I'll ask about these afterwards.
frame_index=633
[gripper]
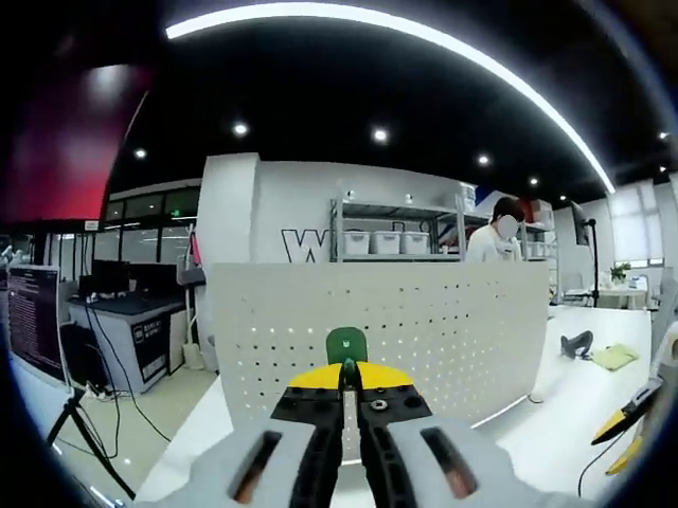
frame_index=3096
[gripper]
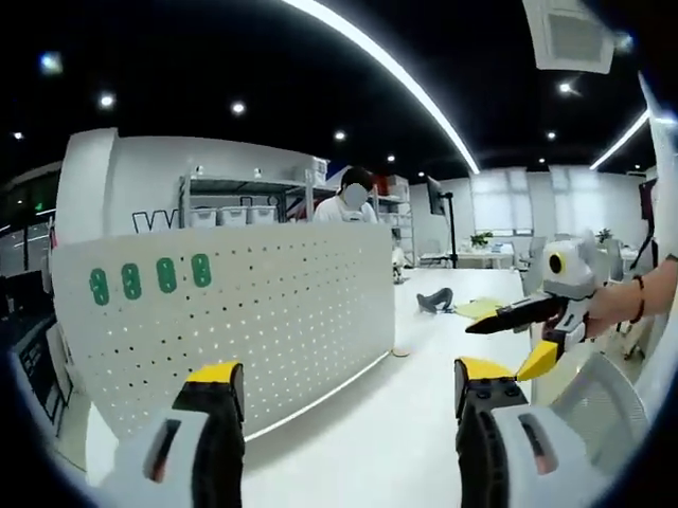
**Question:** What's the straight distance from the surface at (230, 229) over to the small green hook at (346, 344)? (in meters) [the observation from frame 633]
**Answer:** about 2.56 m

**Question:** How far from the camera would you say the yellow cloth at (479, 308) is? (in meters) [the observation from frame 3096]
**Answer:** about 0.82 m

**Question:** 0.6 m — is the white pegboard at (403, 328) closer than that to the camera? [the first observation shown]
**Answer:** yes

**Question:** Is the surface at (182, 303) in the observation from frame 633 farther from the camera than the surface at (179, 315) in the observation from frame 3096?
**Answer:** yes

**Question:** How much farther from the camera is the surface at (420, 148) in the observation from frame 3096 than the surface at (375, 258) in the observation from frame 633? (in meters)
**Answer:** 1.84 m

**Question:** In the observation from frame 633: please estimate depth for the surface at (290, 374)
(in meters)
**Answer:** about 0.28 m

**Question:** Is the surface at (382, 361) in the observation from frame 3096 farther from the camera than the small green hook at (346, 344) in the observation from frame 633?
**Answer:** yes

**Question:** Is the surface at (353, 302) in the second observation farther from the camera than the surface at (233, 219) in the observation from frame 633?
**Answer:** no

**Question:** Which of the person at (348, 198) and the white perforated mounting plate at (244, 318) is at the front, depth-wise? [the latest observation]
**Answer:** the white perforated mounting plate

